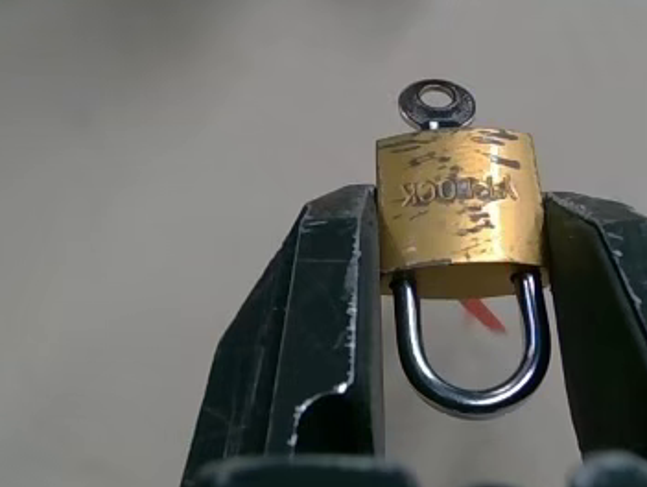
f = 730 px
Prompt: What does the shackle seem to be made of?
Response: Shiny metal

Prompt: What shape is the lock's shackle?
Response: It is a rounded U shape.

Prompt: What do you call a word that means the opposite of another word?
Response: It is called an antonym.

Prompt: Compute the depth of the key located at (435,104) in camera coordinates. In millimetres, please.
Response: 123 mm

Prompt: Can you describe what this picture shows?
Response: A gold-coloured padlock with a key in it is held upside down between two dark gripper jaws against a plain greyish background.

